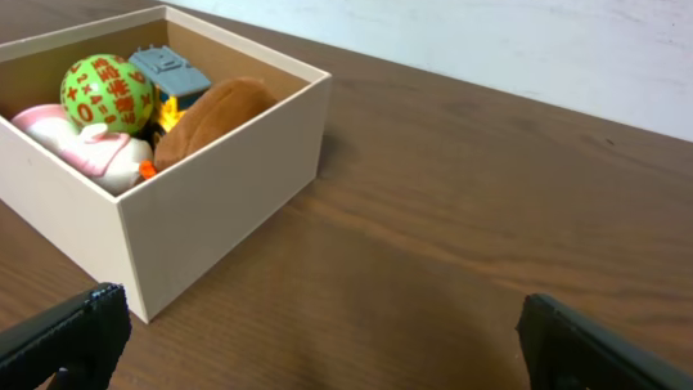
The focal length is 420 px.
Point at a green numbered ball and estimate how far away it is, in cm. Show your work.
Position in the image: (106, 86)
Opposite edges: (103, 123), (112, 55)
Size in pixels = sqrt((112 - 103)^2 + (123 - 55)^2) = 69 px
Real size: about 5.2 cm
Depth = focal length * real size / size in pixels = 420 * 5.2 / 69 = 31.7 cm
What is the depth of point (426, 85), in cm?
55.7
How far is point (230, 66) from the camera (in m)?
0.361
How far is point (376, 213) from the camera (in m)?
0.351
